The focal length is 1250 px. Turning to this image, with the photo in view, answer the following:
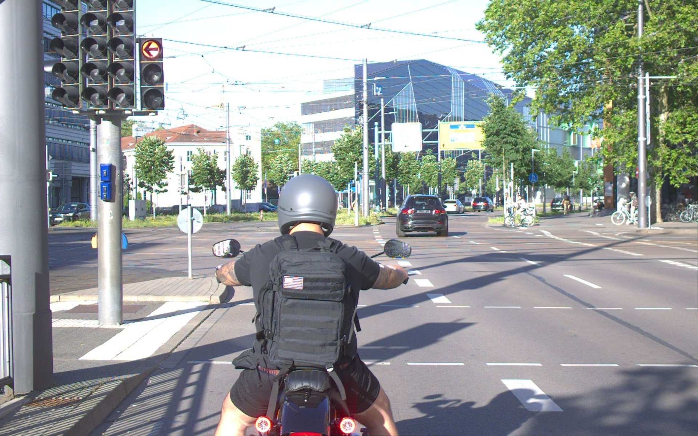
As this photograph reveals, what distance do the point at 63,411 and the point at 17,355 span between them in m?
0.60

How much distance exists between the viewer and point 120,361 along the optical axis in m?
11.2

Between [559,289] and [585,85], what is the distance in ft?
166

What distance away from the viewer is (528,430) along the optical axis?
8.22 metres

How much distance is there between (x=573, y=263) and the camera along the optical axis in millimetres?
27335

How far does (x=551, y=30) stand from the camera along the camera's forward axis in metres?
63.7

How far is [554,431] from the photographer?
8.25m

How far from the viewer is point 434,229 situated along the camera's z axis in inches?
1855

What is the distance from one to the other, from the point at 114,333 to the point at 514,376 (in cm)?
475

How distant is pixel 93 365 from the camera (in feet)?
35.9

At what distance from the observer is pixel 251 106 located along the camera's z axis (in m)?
53.0

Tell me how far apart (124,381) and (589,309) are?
29.8 feet

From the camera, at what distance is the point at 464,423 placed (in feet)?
27.8

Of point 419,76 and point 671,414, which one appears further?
point 419,76

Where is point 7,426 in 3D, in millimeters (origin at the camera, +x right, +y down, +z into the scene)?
(-2060, 1289, 7573)

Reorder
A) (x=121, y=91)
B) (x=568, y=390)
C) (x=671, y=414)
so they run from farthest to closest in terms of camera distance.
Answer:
(x=121, y=91) → (x=568, y=390) → (x=671, y=414)

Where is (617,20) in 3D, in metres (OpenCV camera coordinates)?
(13.39, -9.48, 61.60)

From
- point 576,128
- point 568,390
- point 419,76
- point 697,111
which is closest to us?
point 568,390

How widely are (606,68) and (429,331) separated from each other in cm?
5305

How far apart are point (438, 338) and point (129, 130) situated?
4.19 meters

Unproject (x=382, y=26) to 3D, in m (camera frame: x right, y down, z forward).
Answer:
(0.95, -4.91, 32.83)

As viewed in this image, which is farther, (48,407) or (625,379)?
(625,379)
